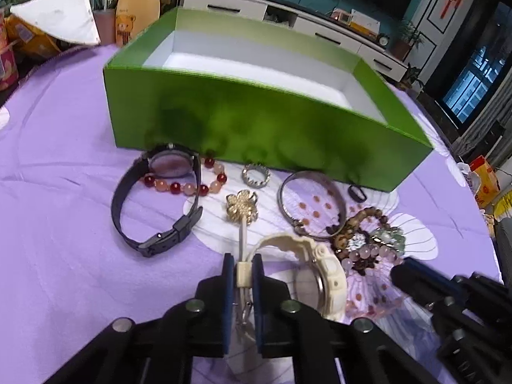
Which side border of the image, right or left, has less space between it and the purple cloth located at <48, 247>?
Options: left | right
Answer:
left
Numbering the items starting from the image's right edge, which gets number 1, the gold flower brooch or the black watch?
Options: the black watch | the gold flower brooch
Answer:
the gold flower brooch
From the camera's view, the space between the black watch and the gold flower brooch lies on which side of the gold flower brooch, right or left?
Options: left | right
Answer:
left
